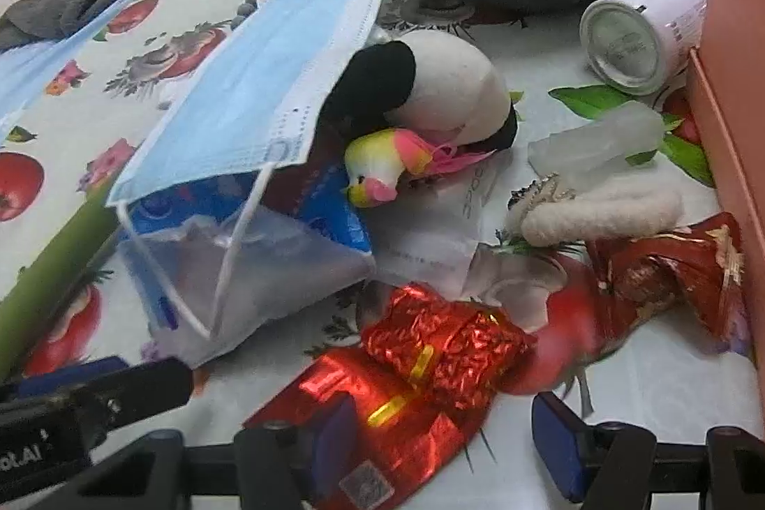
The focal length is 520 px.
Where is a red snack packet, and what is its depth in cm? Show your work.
Pixel: (452, 349)
Endpoints: (389, 301), (498, 378)
Size in pixels = sqrt((498 - 389)^2 + (378 - 301)^2) = 133 px
True size ≈ 5.0 cm
Depth = focal length * true size / size in pixels = 520 * 5.0 / 133 = 19.5 cm
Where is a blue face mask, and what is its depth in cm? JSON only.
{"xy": [246, 114], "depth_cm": 17.4}
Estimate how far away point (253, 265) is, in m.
0.18
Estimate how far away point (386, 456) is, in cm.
16.9
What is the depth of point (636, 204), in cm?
18.4
